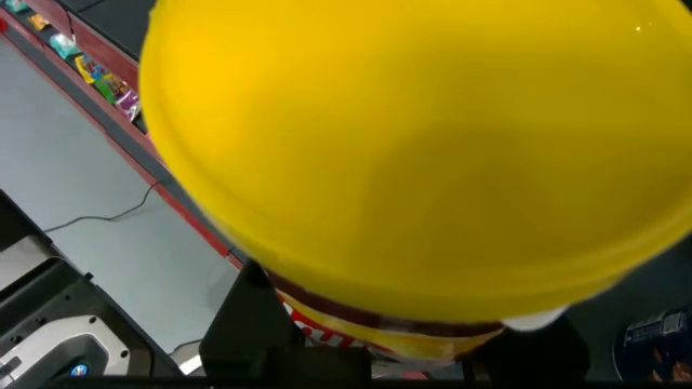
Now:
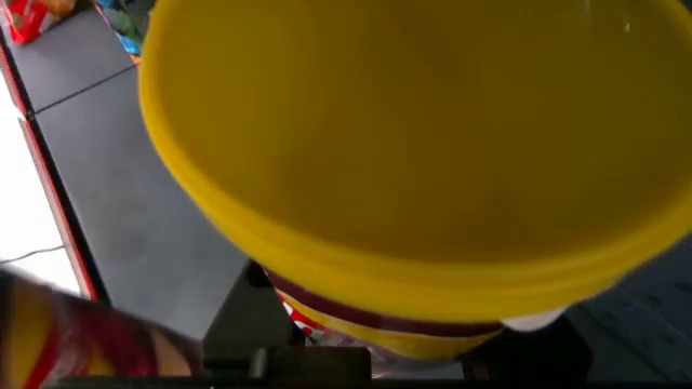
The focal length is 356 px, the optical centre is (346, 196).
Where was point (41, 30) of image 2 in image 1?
out of view
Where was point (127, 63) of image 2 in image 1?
out of view
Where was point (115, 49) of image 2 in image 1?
out of view
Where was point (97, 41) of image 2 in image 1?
out of view
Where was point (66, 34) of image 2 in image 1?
out of view
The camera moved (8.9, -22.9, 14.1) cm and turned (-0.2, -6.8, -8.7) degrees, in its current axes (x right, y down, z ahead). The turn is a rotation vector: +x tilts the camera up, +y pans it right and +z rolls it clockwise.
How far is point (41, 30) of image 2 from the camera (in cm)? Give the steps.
Same point in image 1: out of view, so can't triangulate
Depth: about 52.6 cm
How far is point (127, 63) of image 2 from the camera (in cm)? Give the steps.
Same point in image 1: out of view, so can't triangulate
Depth: about 47.5 cm
